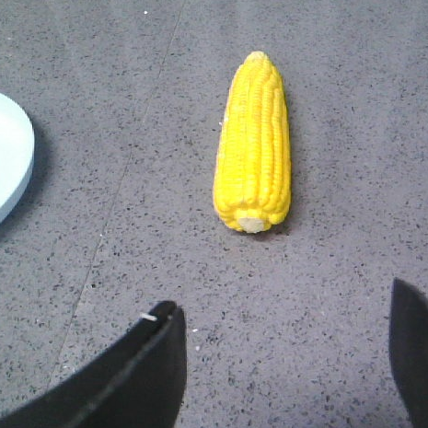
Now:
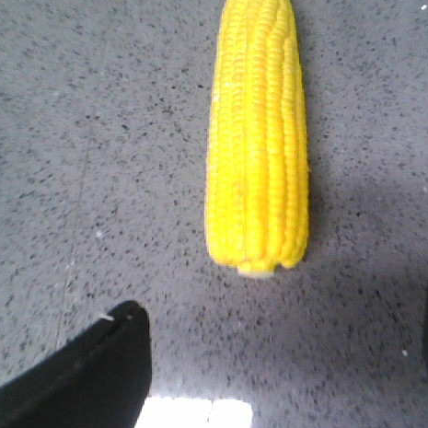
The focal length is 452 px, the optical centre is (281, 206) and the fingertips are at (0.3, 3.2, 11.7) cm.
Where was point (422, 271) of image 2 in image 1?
[380, 243]
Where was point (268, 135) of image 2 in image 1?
[262, 132]
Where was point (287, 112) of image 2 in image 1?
[276, 123]
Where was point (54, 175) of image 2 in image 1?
[99, 178]
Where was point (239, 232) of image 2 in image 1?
[239, 183]
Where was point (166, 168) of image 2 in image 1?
[184, 176]
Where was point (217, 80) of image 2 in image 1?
[228, 108]
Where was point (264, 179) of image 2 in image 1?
[259, 154]
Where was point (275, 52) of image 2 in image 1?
[268, 92]
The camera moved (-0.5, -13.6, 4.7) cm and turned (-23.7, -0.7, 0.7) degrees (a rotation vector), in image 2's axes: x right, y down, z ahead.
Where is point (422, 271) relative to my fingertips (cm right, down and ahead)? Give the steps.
Same point in image 1: (380, 243)
Lens distortion: small
Corrected for the turn = (380, 243) rotated by (23.7, 0.7, -0.7) degrees = (391, 49)
Disparity in y = 49 - 271 = -222 px
Pixels from centre = 49 - 206 = -157 px
Depth = (focal length * move down - pixels from centre * move ahead) / disparity = (452 * (-13.6) - (-157) * 4.7) / (-222) = (-6147.2 - (-737.9)) / (-222) = -5409.3 / (-222) = 24.4 cm
Right of the camera = (x - centre x) * depth / focal length = (422 - 281) * 24.4 / 452 = 7.6 cm
Down from the camera = (y - centre y) * depth / focal length = (271 - 206) * 24.4 / 452 = 3.5 cm
Offset = (right, down, depth) - fingertips = (7.6, 3.5, 24.4) - (0.3, 3.2, 11.7) = (7.3, 0.3, 12.7) cm
Between the fingers? no
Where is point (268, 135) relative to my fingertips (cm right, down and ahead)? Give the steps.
Same point in image 1: (262, 132)
Lens distortion: small
Corrected for the turn = (262, 132) rotated by (23.7, 0.7, -0.7) degrees = (262, -87)
Disparity in y = -87 - 135 = -222 px
Pixels from centre = -87 - 206 = -293 px
Depth = (focal length * move down - pixels from centre * move ahead) / disparity = (452 * (-13.6) - (-293) * 4.7) / (-222) = (-6147.2 - (-1377.1)) / (-222) = -4770.1 / (-222) = 21.5 cm
Right of the camera = (x - centre x) * depth / focal length = (268 - 281) * 21.5 / 452 = -0.6 cm
Down from the camera = (y - centre y) * depth / focal length = (135 - 206) * 21.5 / 452 = -3.4 cm
Offset = (right, down, depth) - fingertips = (-0.6, -3.4, 21.5) - (0.3, 3.2, 11.7) = (-0.9, -6.6, 9.8) cm
Between the fingers? no
